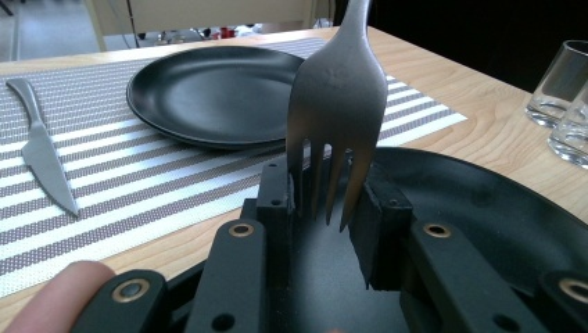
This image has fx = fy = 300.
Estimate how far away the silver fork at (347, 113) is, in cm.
7.8
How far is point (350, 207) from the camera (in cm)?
8.9
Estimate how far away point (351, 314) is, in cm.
15.1
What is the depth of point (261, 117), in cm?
29.8
